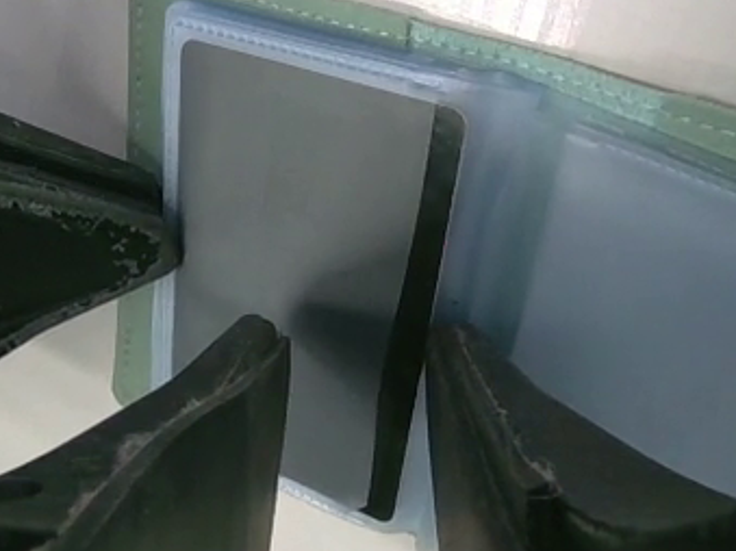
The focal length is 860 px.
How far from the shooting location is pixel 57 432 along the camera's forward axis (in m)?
0.228

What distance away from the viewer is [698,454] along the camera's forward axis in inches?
5.58

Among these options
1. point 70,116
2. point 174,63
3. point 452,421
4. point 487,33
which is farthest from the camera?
point 70,116

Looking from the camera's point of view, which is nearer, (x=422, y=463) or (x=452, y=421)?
(x=452, y=421)

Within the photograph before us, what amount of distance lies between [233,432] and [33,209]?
71 mm

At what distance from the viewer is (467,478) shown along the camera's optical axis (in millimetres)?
95

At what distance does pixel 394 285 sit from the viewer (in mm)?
154

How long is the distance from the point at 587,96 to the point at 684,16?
0.061 feet

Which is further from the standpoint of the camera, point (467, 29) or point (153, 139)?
point (153, 139)

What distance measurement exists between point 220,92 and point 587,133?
67 mm

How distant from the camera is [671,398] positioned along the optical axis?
14.0 cm

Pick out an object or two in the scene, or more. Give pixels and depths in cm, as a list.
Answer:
- black credit card [417,304]: 15.3 cm

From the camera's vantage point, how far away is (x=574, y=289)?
142 mm

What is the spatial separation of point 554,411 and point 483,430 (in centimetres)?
1.1

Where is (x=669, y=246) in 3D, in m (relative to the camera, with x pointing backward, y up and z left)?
(-0.133, 0.005, -0.047)

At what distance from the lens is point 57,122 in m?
0.186

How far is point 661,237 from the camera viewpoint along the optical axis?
5.25 inches

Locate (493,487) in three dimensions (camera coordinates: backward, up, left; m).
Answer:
(-0.080, -0.020, -0.012)
